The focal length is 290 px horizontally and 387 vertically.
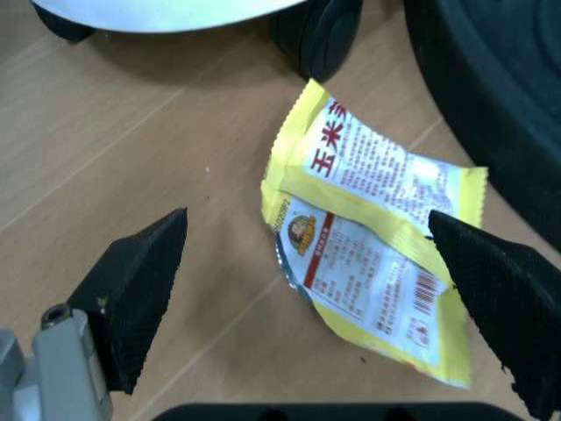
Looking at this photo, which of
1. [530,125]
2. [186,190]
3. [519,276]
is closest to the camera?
[519,276]

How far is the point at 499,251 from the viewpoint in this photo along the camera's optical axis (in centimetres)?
8.4

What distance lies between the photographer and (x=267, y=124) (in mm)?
211

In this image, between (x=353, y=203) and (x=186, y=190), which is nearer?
(x=353, y=203)

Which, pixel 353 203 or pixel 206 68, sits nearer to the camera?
pixel 353 203

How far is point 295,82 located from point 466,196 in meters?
0.132

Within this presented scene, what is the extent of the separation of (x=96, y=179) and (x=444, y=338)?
9.62 inches

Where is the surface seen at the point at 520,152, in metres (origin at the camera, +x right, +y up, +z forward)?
(0.129, 0.025, 0.150)

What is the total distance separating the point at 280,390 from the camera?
0.502 feet

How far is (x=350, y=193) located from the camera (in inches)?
6.48

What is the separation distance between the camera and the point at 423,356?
0.141 m

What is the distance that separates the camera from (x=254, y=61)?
9.21 inches

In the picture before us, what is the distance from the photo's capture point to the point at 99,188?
0.210 m

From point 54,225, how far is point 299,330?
18.6 cm

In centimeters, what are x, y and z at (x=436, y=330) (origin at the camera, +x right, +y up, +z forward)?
(8.1, -4.5, 14.5)

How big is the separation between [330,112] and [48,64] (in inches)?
10.73

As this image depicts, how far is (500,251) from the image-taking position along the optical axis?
0.084 m

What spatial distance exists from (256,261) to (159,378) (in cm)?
7.5

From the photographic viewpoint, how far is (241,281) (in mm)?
175

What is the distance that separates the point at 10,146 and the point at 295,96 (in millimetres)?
241

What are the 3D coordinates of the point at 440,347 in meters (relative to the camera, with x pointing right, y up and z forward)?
(0.082, -0.051, 0.142)

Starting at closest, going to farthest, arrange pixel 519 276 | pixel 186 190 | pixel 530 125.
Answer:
pixel 519 276 < pixel 530 125 < pixel 186 190

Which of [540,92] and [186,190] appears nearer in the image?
[540,92]
